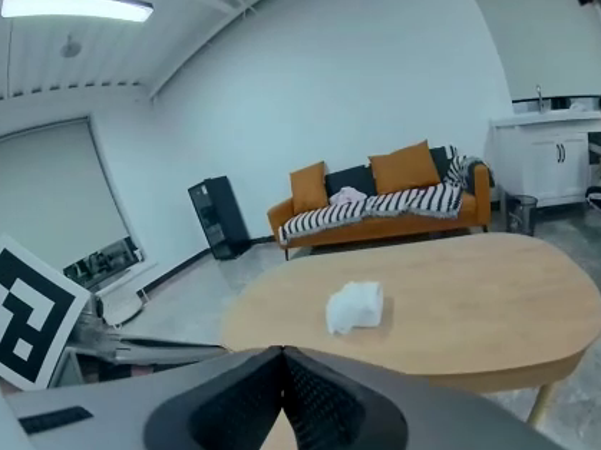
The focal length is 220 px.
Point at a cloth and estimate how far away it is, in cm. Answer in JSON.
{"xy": [355, 304], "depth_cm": 40.1}
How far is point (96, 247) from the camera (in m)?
2.20
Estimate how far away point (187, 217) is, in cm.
313.9
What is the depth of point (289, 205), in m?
2.06
